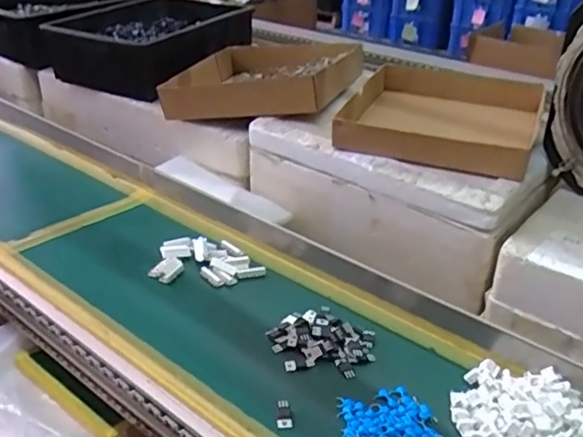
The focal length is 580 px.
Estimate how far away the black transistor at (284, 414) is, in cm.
42.1
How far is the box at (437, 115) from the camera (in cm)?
67.3
